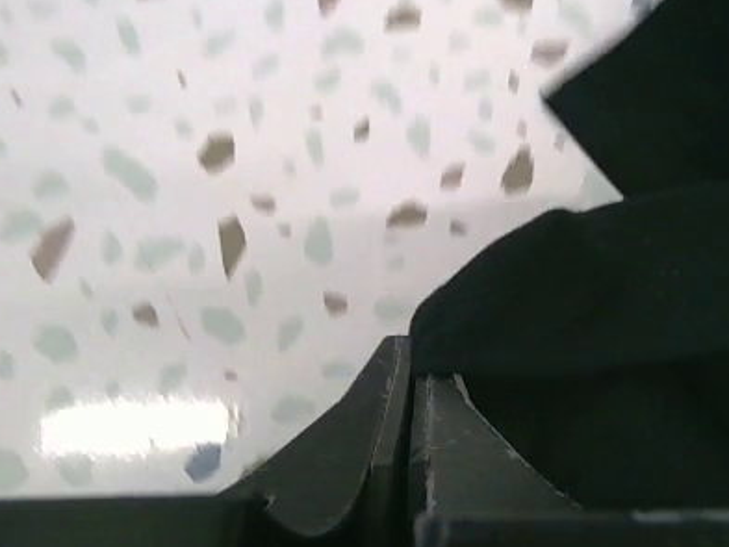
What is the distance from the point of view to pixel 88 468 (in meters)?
0.298

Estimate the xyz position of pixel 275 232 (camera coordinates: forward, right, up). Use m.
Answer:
(0.327, -0.038, 0.018)

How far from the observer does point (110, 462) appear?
29.9 cm

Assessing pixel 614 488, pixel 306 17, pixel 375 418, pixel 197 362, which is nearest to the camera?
pixel 375 418

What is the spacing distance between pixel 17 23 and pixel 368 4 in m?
0.165

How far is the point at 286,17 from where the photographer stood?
1.176 feet

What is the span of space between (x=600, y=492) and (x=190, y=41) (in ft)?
0.892

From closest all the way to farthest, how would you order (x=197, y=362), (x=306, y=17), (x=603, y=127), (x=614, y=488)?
(x=614, y=488) < (x=197, y=362) < (x=603, y=127) < (x=306, y=17)

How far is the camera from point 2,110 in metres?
0.341

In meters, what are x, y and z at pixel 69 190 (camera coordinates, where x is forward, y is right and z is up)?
(0.330, -0.127, 0.037)

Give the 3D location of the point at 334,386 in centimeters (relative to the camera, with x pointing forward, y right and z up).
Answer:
(30.8, -1.2, -4.7)

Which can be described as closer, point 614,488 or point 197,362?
point 614,488

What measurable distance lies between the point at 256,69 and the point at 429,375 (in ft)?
0.869

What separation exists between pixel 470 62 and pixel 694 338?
0.181 meters

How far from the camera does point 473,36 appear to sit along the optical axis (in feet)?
1.178

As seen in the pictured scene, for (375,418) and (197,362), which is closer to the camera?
(375,418)

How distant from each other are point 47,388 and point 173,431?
5.3 centimetres

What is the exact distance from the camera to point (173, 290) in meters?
0.319

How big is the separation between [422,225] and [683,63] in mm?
140

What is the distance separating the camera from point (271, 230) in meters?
0.327

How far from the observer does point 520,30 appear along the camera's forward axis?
0.360m

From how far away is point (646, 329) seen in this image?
0.244 m
